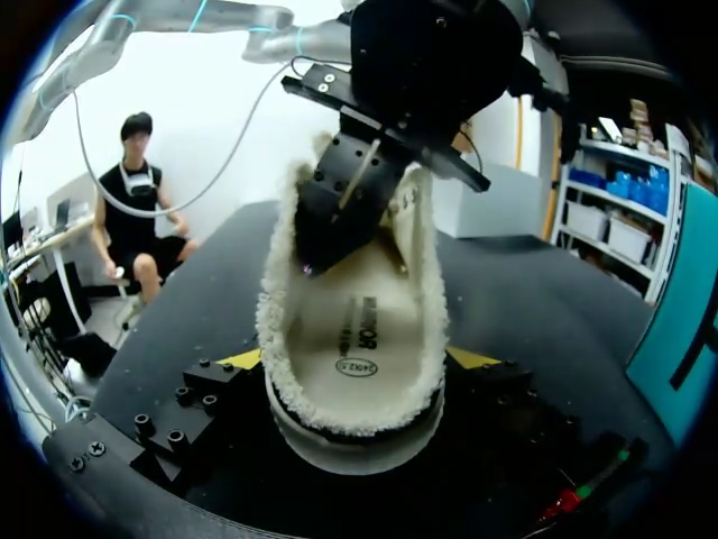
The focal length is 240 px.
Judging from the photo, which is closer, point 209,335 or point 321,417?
point 321,417

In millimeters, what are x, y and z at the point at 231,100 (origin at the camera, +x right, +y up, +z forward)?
(-815, 1046, 1070)

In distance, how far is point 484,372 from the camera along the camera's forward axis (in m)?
0.071

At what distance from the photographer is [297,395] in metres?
0.066

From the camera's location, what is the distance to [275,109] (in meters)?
1.188

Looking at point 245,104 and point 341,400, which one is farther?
point 245,104

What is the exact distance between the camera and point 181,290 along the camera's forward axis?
181 millimetres

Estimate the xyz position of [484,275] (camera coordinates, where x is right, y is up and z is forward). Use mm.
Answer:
(140, -11, 243)

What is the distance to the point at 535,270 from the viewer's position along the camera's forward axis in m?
0.265

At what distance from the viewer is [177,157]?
1.128 metres

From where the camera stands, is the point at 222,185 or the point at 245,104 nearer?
the point at 245,104

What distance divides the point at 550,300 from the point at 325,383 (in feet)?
0.791

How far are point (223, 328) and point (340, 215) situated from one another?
0.112 meters

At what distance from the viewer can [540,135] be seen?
137.3 cm

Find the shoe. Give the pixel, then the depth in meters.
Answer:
(359, 432), 0.057 meters

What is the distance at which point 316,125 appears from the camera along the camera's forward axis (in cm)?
129.3

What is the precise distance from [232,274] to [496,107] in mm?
2214

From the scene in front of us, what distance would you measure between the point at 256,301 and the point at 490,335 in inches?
7.14
